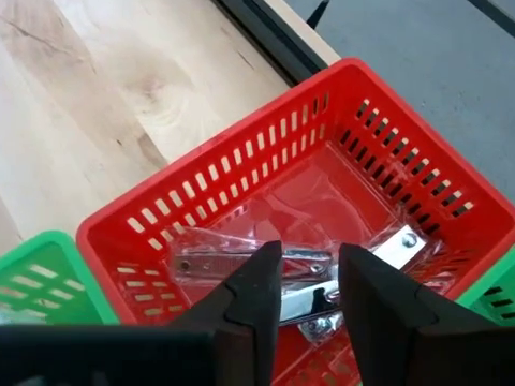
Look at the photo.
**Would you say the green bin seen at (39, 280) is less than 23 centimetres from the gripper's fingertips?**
Yes

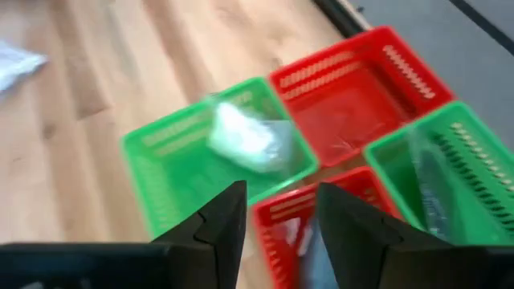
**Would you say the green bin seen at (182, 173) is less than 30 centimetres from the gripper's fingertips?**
Yes

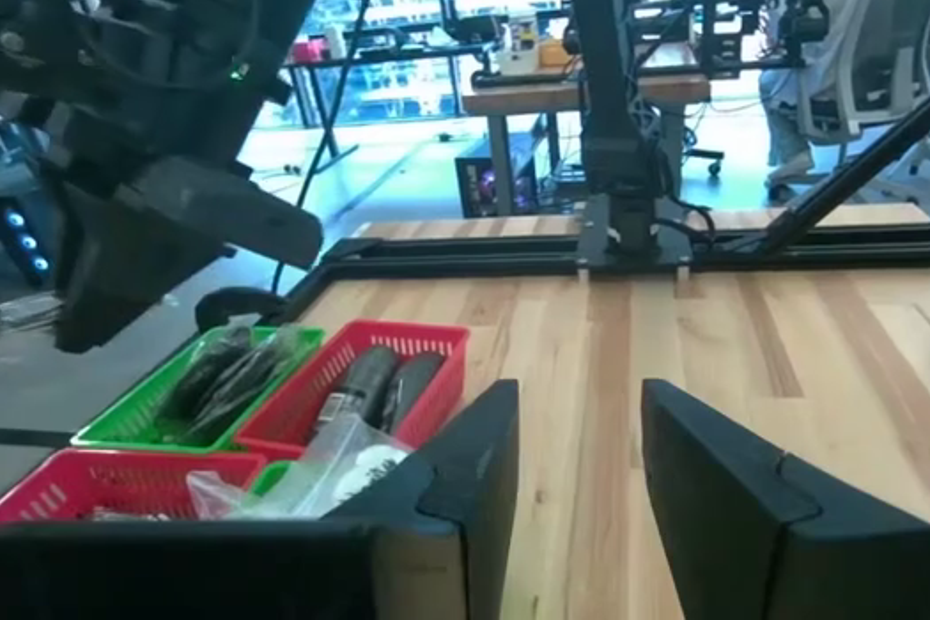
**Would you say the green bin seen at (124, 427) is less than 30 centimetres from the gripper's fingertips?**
No

